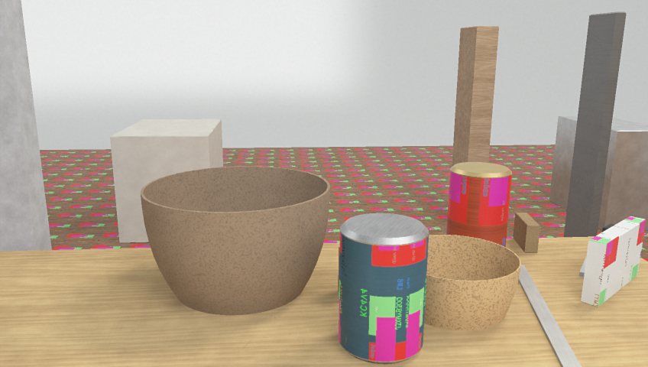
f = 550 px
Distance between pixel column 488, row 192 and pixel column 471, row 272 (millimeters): 106
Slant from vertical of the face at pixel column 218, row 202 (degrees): 8
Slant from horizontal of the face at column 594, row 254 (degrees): 90
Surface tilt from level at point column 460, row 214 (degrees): 90
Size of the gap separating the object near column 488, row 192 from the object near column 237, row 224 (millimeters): 171
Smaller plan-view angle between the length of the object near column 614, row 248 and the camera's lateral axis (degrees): 43
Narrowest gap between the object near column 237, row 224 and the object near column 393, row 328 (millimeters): 51
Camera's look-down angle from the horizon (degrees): 14
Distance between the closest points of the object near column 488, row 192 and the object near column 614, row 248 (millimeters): 117
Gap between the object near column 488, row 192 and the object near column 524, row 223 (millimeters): 25
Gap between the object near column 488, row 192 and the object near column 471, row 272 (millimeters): 67
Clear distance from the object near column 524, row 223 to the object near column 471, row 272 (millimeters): 131
